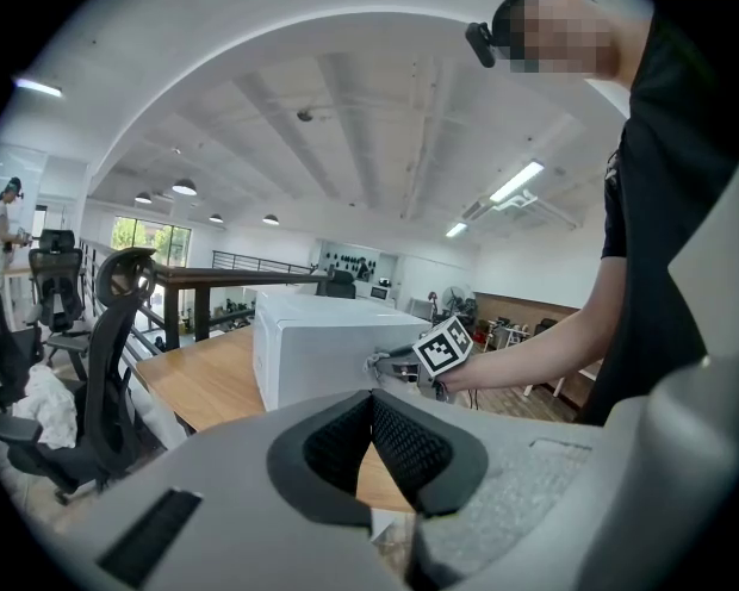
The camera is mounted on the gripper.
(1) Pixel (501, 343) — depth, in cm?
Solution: Roughly 329.7 centimetres.
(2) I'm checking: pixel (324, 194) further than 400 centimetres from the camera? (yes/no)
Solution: yes
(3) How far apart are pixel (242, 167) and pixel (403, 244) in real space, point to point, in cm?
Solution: I'd say 523.7 centimetres.
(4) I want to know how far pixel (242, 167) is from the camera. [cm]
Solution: Roughly 379.8 centimetres from the viewpoint.
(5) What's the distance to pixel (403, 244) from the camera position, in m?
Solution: The camera is 5.460 metres from pixel (403, 244).
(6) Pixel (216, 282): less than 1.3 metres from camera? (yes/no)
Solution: yes
